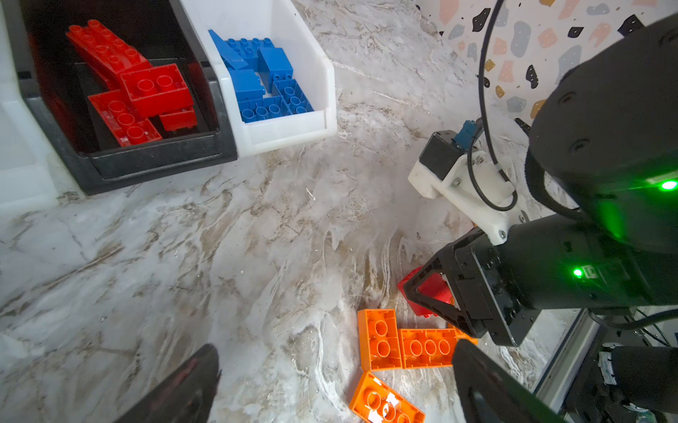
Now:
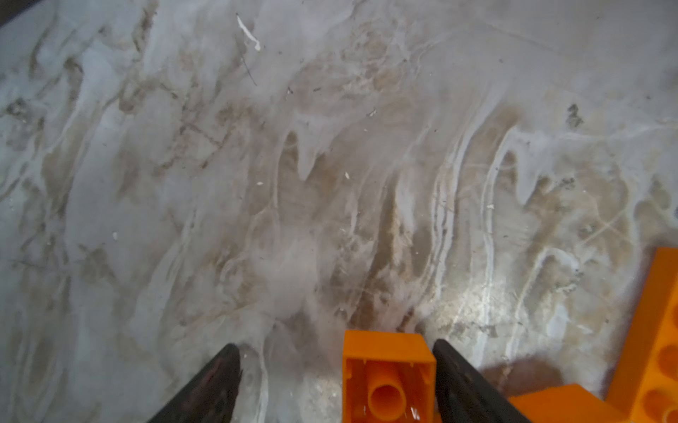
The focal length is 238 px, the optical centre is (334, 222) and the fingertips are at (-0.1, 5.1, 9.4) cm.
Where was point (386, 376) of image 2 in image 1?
[379, 318]
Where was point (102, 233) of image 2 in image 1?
[234, 271]
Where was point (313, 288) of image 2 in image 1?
[341, 295]
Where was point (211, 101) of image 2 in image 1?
[295, 216]
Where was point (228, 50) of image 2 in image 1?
[302, 198]
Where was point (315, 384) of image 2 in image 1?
[344, 342]
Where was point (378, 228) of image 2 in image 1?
[364, 270]
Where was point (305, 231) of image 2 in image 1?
[336, 271]
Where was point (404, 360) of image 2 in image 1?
[385, 310]
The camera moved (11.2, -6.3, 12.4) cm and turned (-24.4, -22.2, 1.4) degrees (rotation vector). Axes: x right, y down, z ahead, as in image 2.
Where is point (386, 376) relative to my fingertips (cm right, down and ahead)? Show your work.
Match in image 1: (379, 318)
Lens distortion: small
With the camera's turn undone = (379, 318) rotated by (24.4, 22.2, -1.4) degrees = (482, 215)
Disparity in y = 215 - 376 = -161 px
Pixels from centre = 215 - 222 = -7 px
Depth = (focal length * move down - pixels from centre * move ahead) / disparity = (238 * (-6.3) - (-7) * 12.4) / (-161) = (-1499.4 - (-86.8)) / (-161) = -1412.6 / (-161) = 8.8 cm
Right of the camera ~ 1.9 cm
Down from the camera ~ 5.3 cm
From the fingertips = (right, down, depth) - fingertips = (1.9, 5.3, 8.8) - (-0.1, 5.1, 9.4) = (2.0, 0.2, -0.6) cm
Between the fingers? maybe
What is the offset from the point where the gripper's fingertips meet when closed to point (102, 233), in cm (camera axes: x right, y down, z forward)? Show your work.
Match in image 1: (234, 271)
Lens distortion: small
With the camera's turn undone = (234, 271) rotated by (24.4, 22.2, -1.4) degrees = (333, 168)
Disparity in x = 333 - 102 = 231 px
Pixels from centre = 333 - 334 = -1 px
Depth = (focal length * move right - pixels from centre * move ahead) / disparity = (238 * 11.2 - (-1) * 12.4) / 231 = (2665.6 - (-12.4)) / 231 = 2678 / 231 = 11.6 cm
Right of the camera = (x - centre x) * depth / focal length = (102 - 334) * 11.6 / 238 = -11.3 cm
Down from the camera = (y - centre y) * depth / focal length = (233 - 222) * 11.6 / 238 = 0.5 cm
From the fingertips = (right, down, depth) - fingertips = (-11.3, 0.5, 11.6) - (-0.1, 5.1, 9.4) = (-11.2, -4.6, 2.2) cm
Between the fingers? no
